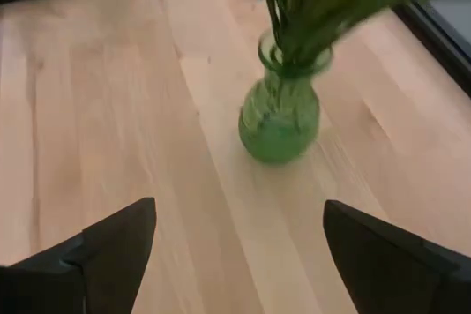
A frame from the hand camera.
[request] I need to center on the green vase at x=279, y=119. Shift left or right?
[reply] Hmm, right.
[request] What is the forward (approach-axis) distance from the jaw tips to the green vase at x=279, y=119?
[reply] 135 millimetres along the approach axis.
